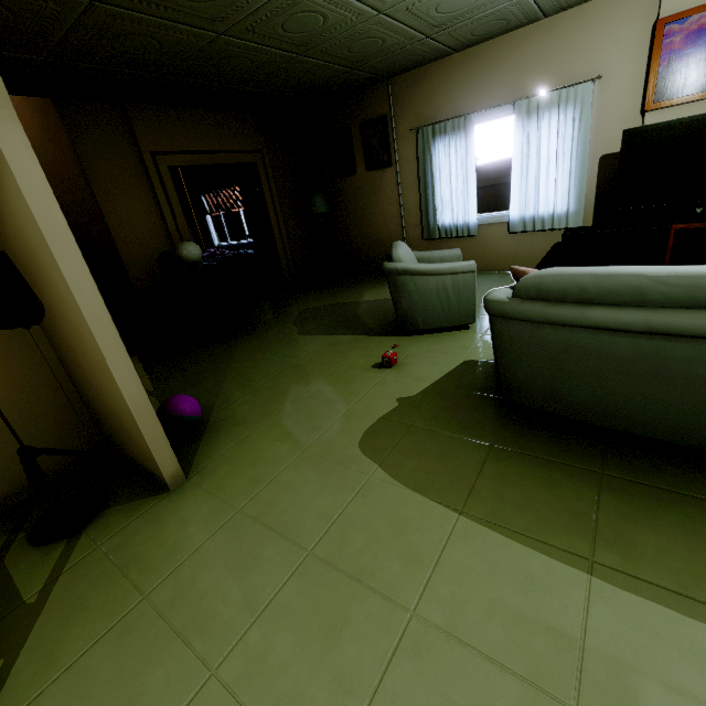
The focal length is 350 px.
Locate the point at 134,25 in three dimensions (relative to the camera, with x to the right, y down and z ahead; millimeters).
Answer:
(-1648, -2461, 2656)

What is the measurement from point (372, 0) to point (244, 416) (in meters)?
3.53

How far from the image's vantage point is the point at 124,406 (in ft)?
6.15

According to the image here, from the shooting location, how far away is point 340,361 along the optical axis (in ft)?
10.9

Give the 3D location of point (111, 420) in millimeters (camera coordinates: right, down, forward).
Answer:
(-1472, 414, 2156)

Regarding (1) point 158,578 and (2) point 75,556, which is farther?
(2) point 75,556

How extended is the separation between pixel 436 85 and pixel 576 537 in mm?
5501

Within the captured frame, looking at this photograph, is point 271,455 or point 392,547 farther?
point 271,455

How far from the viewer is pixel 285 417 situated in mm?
2588

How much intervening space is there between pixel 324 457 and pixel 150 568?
3.21 feet

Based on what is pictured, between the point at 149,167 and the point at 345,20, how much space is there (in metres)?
2.82

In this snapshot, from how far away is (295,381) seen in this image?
3.10 metres

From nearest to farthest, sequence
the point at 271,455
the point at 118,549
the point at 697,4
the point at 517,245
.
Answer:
the point at 118,549, the point at 271,455, the point at 697,4, the point at 517,245

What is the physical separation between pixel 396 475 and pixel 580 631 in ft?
3.05

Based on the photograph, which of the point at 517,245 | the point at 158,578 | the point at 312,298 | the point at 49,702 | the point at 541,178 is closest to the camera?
the point at 49,702

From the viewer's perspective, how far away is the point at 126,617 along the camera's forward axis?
1427 mm

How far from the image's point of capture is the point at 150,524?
1.86 meters

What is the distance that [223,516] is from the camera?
5.98 ft

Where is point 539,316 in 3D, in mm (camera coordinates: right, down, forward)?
(925, -183, 1747)

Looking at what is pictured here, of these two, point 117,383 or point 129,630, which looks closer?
point 129,630

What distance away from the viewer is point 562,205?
4.49 meters

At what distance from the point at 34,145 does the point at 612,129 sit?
6.84 m

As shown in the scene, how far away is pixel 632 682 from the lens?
39.8 inches
